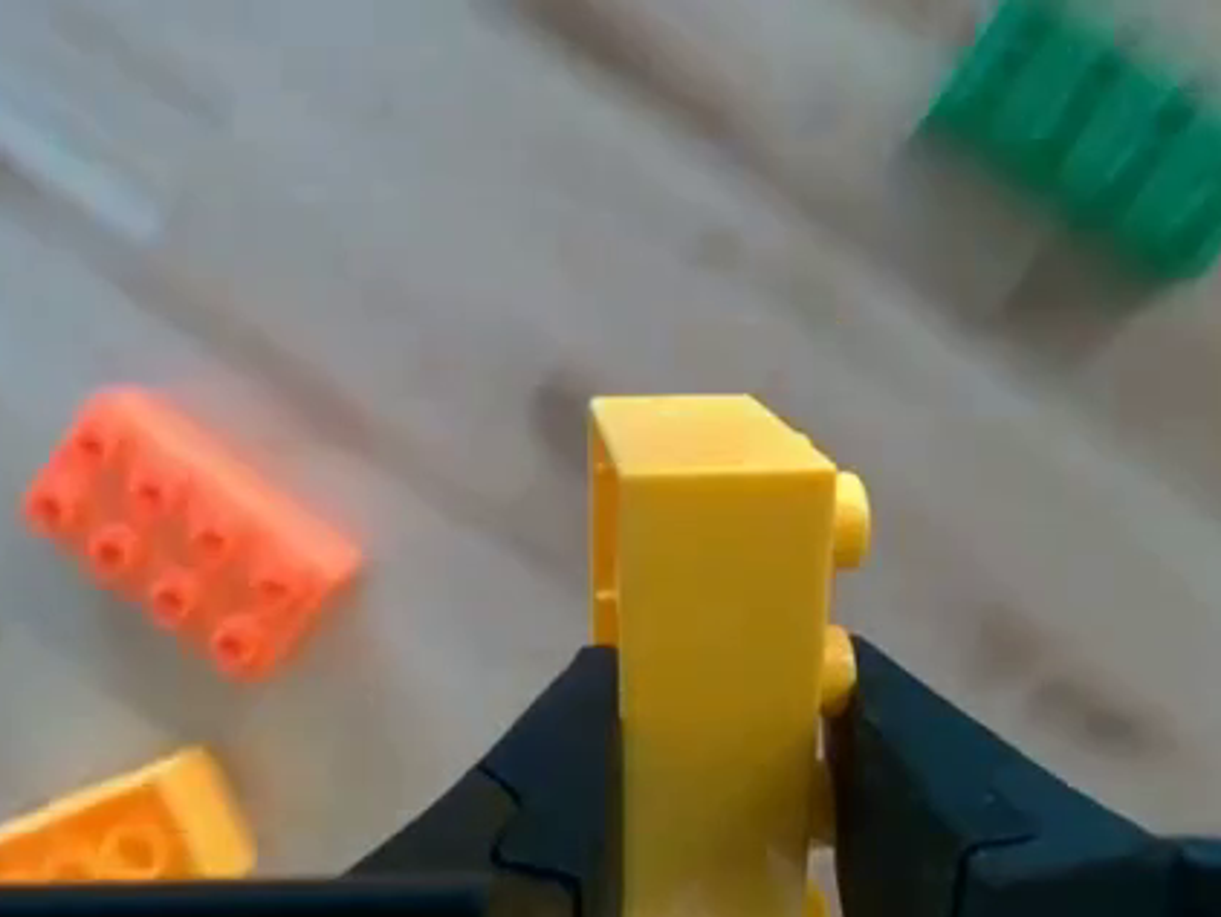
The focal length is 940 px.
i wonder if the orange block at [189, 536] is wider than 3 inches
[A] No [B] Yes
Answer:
A
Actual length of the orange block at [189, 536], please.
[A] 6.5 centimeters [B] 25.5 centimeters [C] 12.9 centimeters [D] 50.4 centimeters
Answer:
A
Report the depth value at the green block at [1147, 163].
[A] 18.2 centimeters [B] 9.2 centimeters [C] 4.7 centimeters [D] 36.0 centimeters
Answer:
A
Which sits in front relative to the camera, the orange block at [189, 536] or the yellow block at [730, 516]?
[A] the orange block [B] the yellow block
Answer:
B
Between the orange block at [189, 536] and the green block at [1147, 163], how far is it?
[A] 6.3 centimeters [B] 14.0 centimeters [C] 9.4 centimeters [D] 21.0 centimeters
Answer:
D
